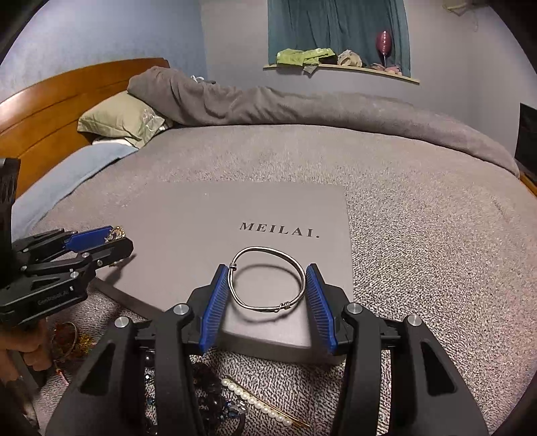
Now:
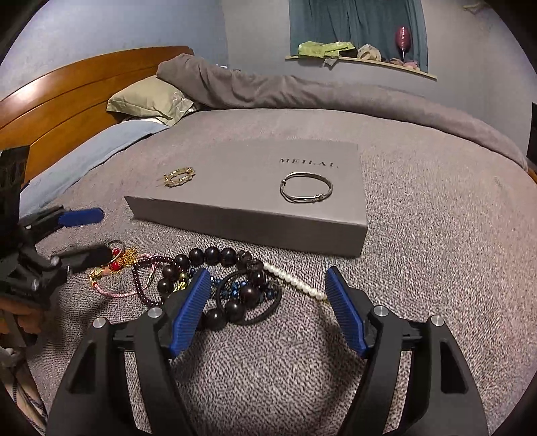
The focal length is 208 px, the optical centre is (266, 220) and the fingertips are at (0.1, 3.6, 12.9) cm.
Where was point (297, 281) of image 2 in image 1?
[262, 405]
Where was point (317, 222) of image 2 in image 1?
[279, 346]
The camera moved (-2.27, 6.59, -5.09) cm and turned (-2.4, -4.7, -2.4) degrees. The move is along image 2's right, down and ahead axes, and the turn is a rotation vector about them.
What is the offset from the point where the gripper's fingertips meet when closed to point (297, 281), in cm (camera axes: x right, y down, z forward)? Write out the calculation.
In image 1: (262, 405)
Lens distortion: too large to triangulate
Depth ≈ 14.6 cm
Right of the camera ≈ 2.3 cm
Down from the camera ≈ 4.4 cm
Offset = (right, down, depth) - fingertips = (2.3, 4.4, 14.6) - (0.1, 3.6, 12.9) = (2.2, 0.8, 1.7) cm
Is that point where the fingertips would close? maybe
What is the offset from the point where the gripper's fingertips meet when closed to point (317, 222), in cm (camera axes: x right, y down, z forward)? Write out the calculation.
In image 1: (279, 346)
Lens distortion: too large to triangulate
Depth ≈ 15.3 cm
Right of the camera ≈ 3.9 cm
Down from the camera ≈ 0.2 cm
Offset = (right, down, depth) - fingertips = (3.9, 0.2, 15.3) - (0.1, 3.6, 12.9) = (3.8, -3.4, 2.4) cm
Is that point where the fingertips would close? no
